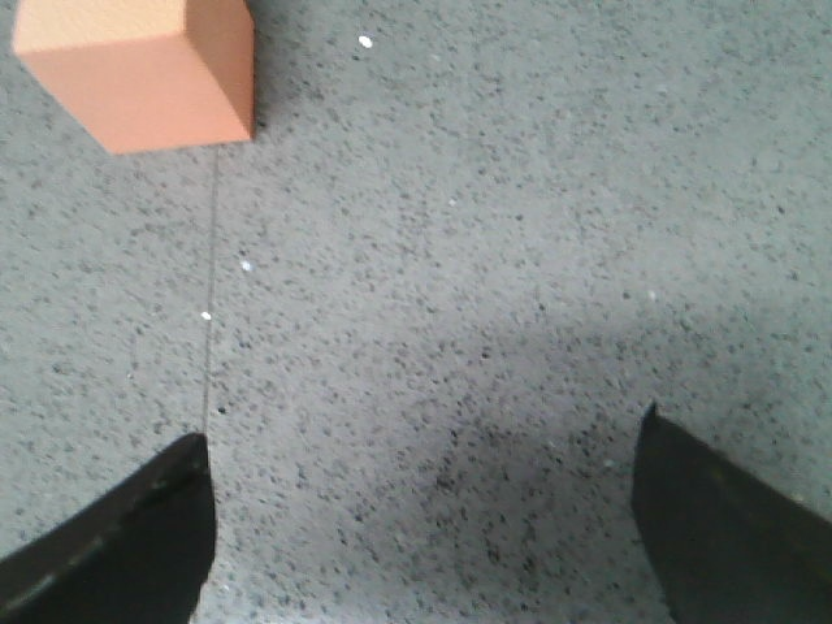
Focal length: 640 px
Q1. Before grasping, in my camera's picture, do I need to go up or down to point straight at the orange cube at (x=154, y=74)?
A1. up

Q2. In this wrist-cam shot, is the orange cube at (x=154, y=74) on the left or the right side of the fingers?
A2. left

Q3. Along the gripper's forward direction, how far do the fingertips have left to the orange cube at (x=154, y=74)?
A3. 0.14m

